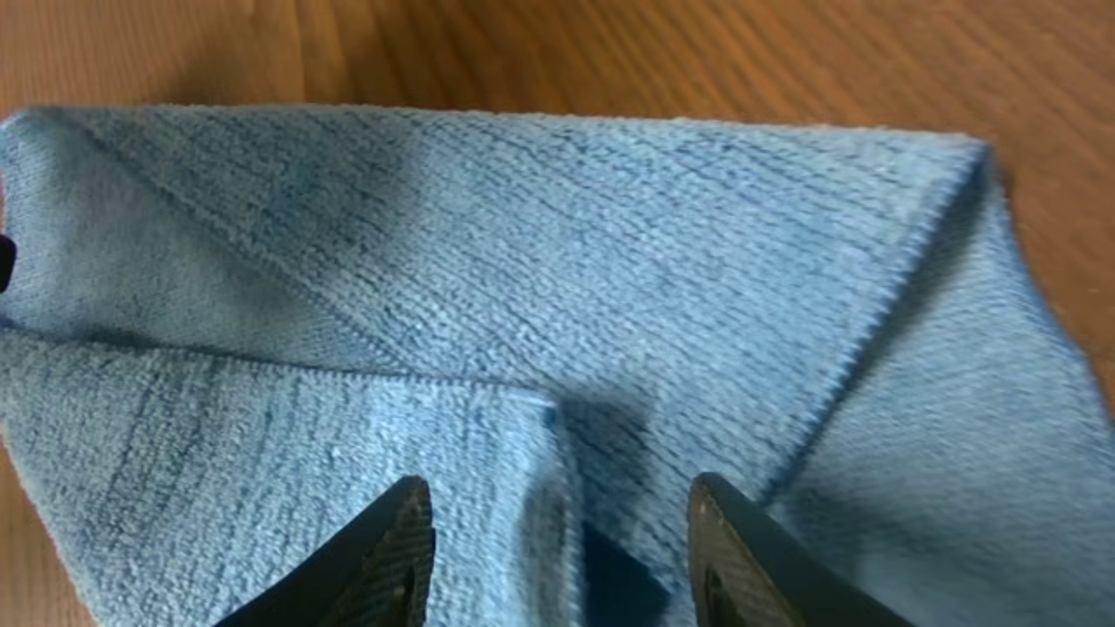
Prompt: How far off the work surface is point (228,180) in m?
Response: Approximately 0.017 meters.

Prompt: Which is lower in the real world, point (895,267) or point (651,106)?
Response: Point (651,106).

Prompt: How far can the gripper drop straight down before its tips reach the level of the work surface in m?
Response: Approximately 0.037 meters.

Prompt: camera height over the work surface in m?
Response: Approximately 0.135 meters.

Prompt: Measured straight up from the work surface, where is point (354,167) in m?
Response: Approximately 0.018 meters.

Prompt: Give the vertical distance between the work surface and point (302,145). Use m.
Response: Approximately 0.019 meters.

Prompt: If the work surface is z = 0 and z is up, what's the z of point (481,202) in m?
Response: Approximately 0.016 meters.

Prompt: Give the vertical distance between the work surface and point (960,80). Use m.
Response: Approximately 0.000 meters.

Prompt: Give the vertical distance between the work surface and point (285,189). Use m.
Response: Approximately 0.017 meters.

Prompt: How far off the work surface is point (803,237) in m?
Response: Approximately 0.019 meters.

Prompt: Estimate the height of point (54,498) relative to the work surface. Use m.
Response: Approximately 0.018 meters.

